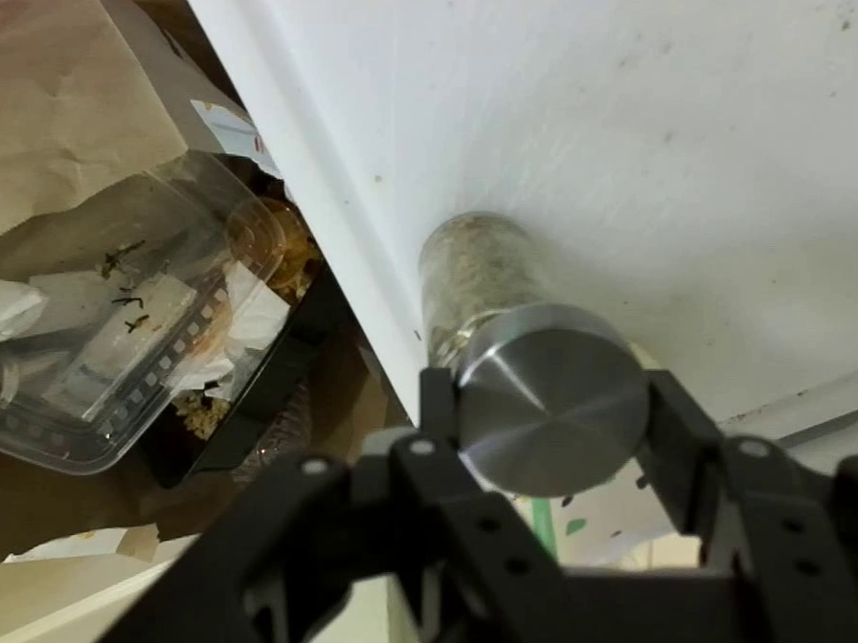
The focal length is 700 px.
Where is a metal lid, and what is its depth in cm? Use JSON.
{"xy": [551, 379], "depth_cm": 15.0}
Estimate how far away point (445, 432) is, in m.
0.134
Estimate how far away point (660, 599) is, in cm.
9.1
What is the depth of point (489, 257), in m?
0.207
